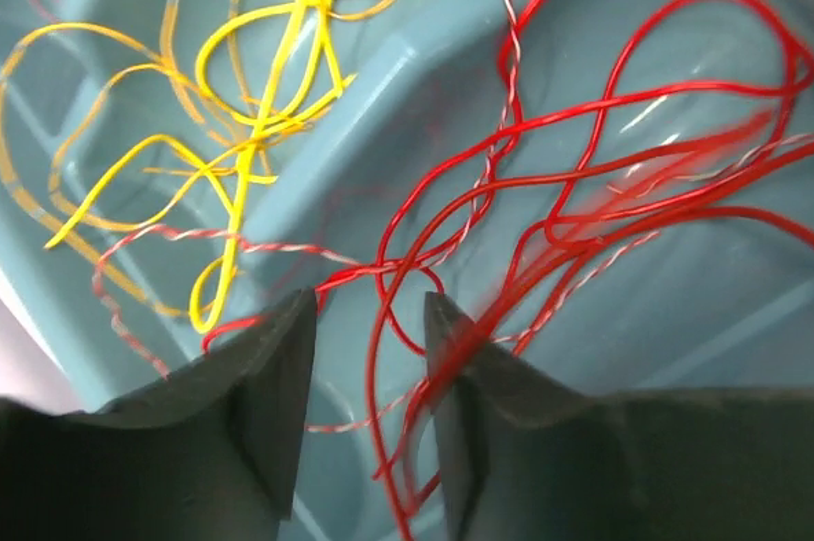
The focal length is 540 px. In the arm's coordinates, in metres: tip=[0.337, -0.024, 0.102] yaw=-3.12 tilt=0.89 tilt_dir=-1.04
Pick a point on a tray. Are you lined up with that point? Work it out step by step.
Tray: at (717, 350)
Where the gripper would land, going straight down: (480, 256)
Error right in the picture ≈ 0.084 m
Error up in the picture ≈ -0.028 m
Picture right, in the arm's axes = (cos(yaw), sin(yaw)) = (cos(-3.12), sin(-3.12)) = (-1.000, -0.022)
Picture up, in the arm's axes = (-sin(yaw), cos(yaw)) = (0.022, -1.000)
Move = error right * picture right + error up * picture up = 0.084 * (-1.000, -0.022) + (-0.028) * (0.022, -1.000) = (-0.085, 0.026) m
Goal = tip + move = (0.337, -0.024) + (-0.085, 0.026) = (0.252, 0.002) m
Length of the move = sqrt((-0.085)^2 + 0.026^2) = 0.089 m
Lined up (within 0.02 m)? 0.089 >= 0.02, so no
